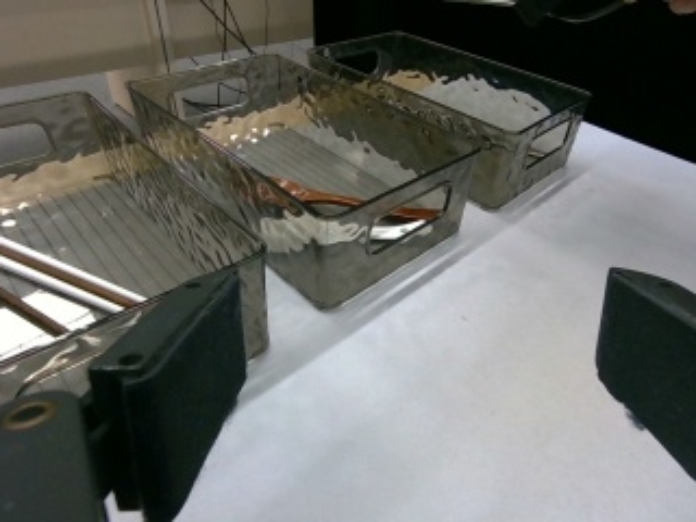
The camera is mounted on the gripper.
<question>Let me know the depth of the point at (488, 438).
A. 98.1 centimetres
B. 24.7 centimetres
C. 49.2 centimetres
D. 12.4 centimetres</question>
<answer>B.</answer>
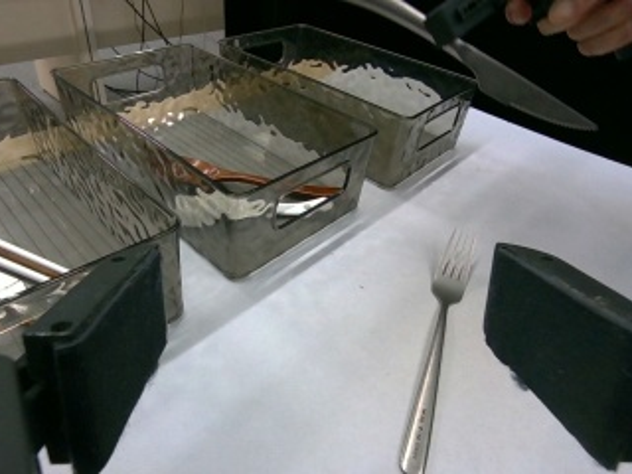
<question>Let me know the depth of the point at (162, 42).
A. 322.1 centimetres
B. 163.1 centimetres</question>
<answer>B.</answer>
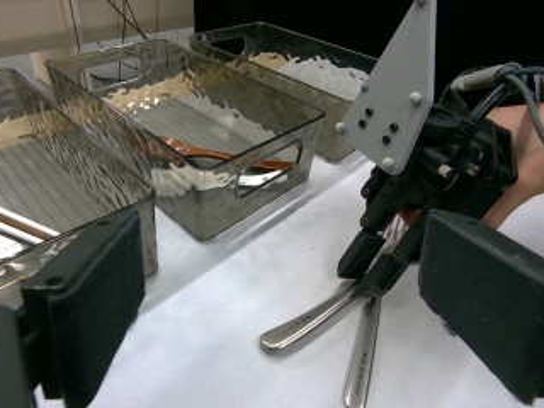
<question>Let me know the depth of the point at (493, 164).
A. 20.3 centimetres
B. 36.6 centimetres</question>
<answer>A.</answer>
